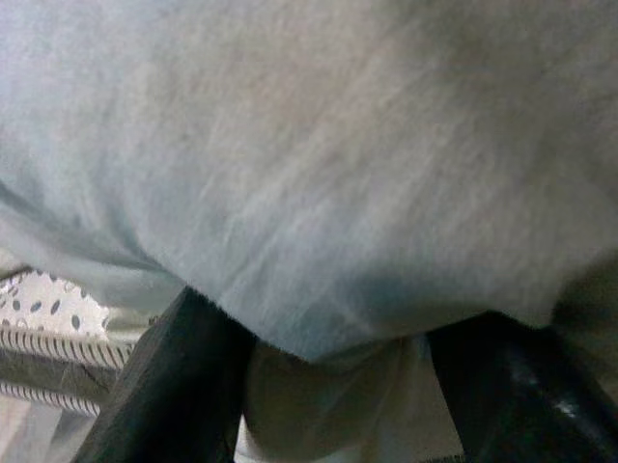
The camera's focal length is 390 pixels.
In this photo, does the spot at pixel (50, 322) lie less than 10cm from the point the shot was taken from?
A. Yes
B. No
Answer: B. No
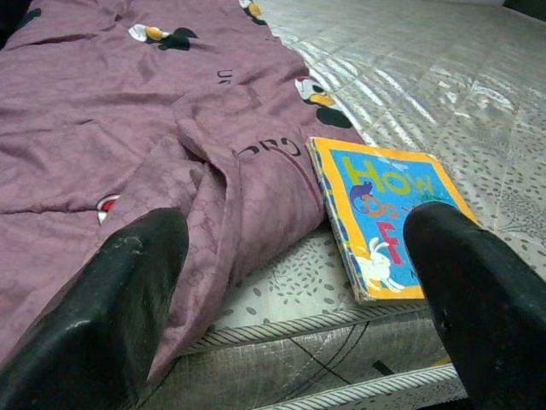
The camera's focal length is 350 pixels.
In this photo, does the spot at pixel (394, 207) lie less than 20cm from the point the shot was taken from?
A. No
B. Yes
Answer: A. No
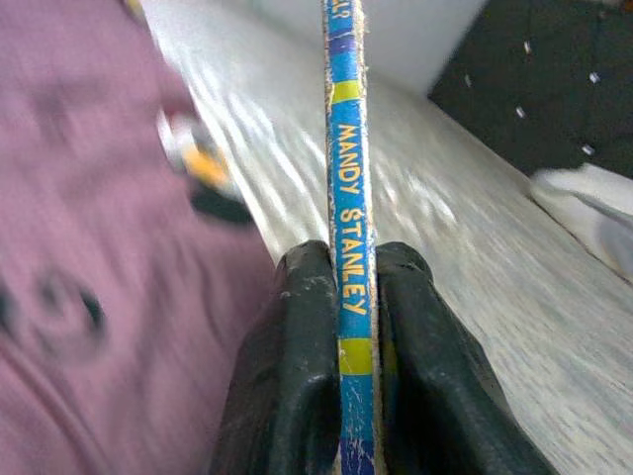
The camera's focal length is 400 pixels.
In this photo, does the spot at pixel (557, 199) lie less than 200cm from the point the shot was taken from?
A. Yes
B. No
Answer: A. Yes
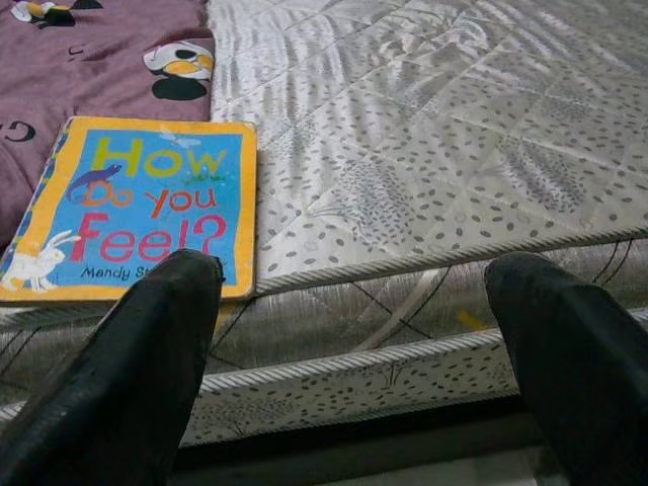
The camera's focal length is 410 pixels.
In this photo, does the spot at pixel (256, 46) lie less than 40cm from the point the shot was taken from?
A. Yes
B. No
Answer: B. No
